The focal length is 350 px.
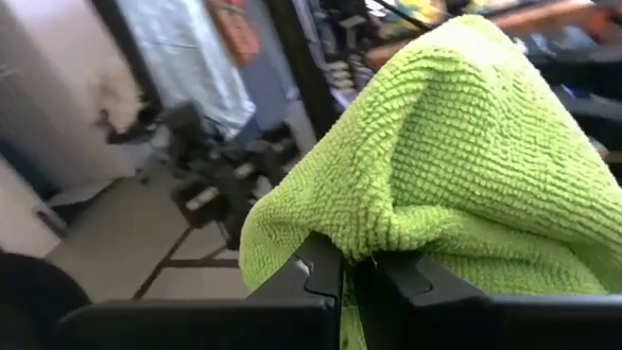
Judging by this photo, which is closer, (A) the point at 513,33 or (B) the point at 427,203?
(B) the point at 427,203

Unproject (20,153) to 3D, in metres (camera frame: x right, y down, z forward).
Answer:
(-3.013, -0.226, 3.634)

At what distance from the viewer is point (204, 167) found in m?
0.455

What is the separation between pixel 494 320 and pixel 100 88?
13.359ft

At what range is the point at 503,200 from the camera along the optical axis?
8.5 cm

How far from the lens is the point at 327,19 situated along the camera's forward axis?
1674 mm

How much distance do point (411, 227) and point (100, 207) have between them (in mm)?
4240

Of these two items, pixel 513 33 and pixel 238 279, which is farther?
pixel 238 279

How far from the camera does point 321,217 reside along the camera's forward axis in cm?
8.9

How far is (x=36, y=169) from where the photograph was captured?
3738 mm

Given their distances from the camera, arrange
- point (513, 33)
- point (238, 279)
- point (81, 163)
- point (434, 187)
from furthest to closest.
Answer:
point (81, 163) → point (238, 279) → point (513, 33) → point (434, 187)

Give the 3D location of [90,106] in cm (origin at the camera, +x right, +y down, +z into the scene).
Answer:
(-217.0, -67.6, 343.4)

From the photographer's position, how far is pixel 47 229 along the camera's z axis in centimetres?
319.2

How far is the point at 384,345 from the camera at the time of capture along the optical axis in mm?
72

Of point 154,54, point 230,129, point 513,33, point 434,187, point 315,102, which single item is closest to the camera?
point 434,187

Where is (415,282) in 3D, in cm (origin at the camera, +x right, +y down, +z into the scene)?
(1.9, 2.0, 6.3)

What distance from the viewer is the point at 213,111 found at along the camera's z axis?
9.693ft

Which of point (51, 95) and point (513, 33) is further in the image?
point (51, 95)

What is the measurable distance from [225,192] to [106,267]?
261.6 centimetres

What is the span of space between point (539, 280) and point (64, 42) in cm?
410.5

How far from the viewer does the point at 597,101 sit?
384 millimetres

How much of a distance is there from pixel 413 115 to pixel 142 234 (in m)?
3.067

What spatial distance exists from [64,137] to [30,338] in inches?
145.13
